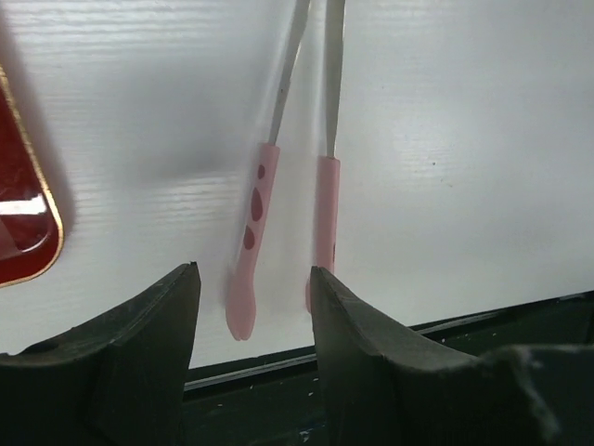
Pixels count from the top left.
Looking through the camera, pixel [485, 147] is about 30.6 cm away.
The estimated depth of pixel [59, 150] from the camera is 21.1 cm.
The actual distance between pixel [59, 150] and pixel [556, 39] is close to 33.3 cm.
